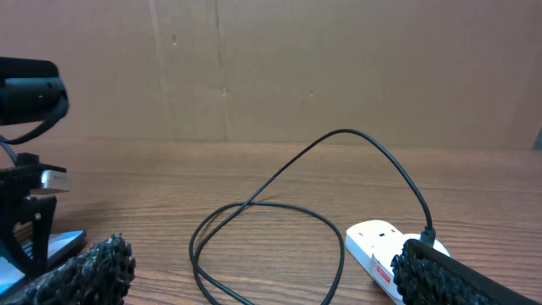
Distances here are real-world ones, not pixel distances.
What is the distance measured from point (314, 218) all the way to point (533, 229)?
0.29m

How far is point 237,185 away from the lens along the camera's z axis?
47.6cm

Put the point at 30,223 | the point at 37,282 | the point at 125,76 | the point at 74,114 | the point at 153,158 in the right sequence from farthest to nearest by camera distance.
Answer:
the point at 74,114 → the point at 125,76 → the point at 153,158 → the point at 30,223 → the point at 37,282

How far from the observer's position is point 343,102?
0.58 meters

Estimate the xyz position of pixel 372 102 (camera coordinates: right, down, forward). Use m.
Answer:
(0.218, -0.104, 0.577)

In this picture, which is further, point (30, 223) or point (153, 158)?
point (153, 158)

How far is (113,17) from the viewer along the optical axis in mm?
571

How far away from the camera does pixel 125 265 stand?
3.54 inches

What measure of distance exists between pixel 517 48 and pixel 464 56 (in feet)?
0.29

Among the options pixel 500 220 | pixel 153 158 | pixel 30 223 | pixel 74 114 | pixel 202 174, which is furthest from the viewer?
pixel 74 114

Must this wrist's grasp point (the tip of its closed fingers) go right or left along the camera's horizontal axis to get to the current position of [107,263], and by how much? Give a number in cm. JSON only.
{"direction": "left", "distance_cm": 4.7}

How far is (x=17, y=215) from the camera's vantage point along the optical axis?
25.0 centimetres

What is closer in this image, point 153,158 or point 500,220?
point 500,220

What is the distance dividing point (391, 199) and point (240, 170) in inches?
10.51

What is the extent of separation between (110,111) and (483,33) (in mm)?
803

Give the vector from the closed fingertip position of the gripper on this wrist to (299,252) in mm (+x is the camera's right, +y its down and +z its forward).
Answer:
(38, 89, 240)

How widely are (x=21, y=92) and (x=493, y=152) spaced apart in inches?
30.77

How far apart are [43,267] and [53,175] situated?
0.10 metres

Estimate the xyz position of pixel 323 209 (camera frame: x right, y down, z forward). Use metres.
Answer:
(0.081, 0.087, 0.409)

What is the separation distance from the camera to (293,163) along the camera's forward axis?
1.781ft

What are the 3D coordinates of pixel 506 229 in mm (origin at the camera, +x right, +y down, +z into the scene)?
(318, 104, 363)

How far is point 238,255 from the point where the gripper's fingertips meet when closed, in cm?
25.9

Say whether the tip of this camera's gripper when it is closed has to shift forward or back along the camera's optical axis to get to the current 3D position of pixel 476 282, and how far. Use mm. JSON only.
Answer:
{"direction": "back", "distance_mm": 32}

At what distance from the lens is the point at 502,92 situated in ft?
1.76

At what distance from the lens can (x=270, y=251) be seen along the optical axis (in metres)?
0.34

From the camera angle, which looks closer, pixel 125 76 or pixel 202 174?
pixel 202 174

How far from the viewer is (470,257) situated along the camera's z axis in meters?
0.32
